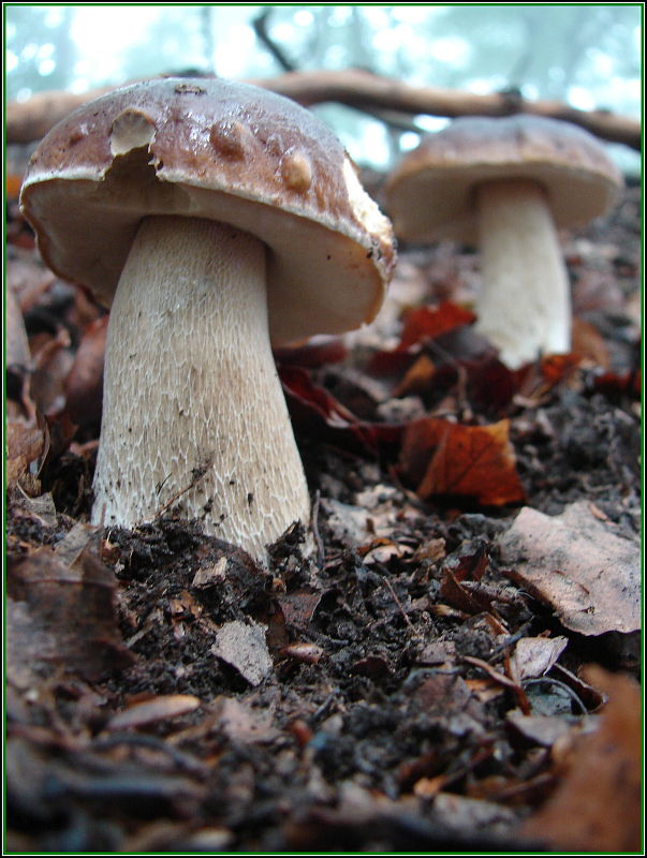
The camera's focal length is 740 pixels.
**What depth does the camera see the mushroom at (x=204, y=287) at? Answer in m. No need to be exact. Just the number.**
0.22

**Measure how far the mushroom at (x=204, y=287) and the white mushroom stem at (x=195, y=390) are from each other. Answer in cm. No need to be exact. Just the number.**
3

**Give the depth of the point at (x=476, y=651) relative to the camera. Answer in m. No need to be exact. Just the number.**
0.17

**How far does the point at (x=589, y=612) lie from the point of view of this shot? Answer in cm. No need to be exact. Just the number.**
18

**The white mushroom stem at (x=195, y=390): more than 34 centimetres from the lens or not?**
Nope.

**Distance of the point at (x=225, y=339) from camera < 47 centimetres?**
Yep.

